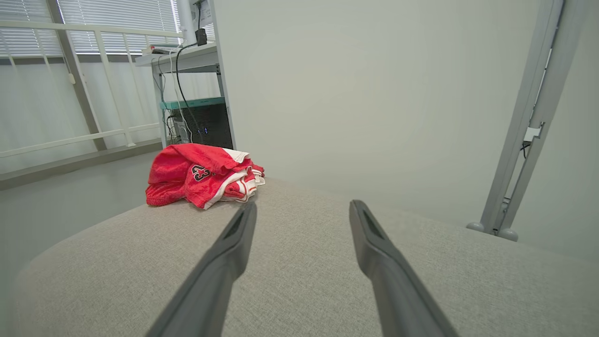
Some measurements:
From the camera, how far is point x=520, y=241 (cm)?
That's 54.2cm.
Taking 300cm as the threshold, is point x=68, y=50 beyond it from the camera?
No
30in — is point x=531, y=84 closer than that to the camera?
Yes
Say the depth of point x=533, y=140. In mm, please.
About 469mm.
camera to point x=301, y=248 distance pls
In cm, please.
The camera is 31.6cm from point x=301, y=248.
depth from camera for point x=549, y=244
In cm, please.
Estimated at 50.6cm.
